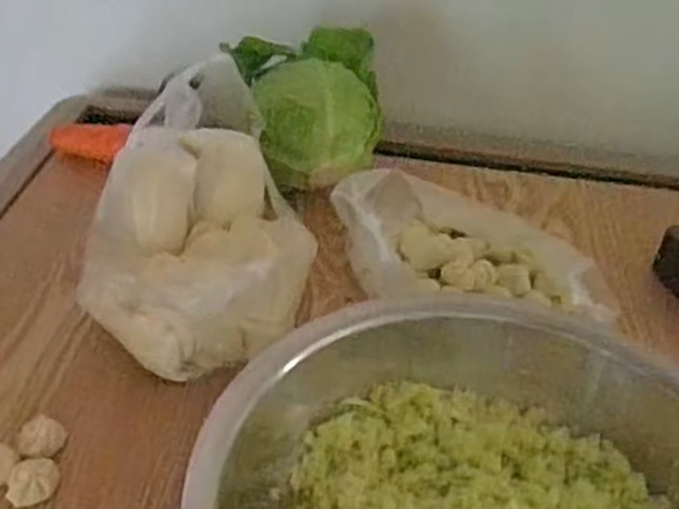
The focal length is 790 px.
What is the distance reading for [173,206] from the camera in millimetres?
637

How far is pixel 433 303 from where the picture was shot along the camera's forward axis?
21.15 inches

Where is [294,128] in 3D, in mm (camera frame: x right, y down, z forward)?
(-43, -119, 754)

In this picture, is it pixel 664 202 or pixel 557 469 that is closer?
pixel 557 469

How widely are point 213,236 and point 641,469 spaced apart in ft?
1.189

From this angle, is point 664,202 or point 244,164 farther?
point 664,202

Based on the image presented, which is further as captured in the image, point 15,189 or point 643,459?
point 15,189

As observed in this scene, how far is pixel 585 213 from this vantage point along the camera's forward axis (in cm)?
82.6

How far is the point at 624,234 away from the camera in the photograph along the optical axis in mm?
796

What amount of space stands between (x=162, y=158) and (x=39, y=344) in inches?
6.79

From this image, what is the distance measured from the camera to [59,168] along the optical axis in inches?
31.96

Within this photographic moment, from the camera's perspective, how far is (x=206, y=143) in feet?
2.125

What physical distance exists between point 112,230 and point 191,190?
0.072m

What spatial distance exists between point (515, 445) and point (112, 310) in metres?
0.303

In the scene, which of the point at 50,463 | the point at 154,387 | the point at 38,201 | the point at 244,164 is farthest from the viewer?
the point at 38,201

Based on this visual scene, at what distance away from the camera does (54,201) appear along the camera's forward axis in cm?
76.7

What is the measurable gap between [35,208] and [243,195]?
0.227m

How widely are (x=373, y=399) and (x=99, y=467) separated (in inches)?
7.47

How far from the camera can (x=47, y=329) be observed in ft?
2.081

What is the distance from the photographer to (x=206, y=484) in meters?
0.425

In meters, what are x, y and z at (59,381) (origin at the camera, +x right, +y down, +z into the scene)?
(-0.207, 0.094, 0.593)

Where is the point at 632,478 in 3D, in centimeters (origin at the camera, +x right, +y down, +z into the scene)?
(18.7, 14.4, 50.5)

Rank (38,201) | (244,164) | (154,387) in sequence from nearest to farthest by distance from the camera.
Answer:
(154,387) < (244,164) < (38,201)
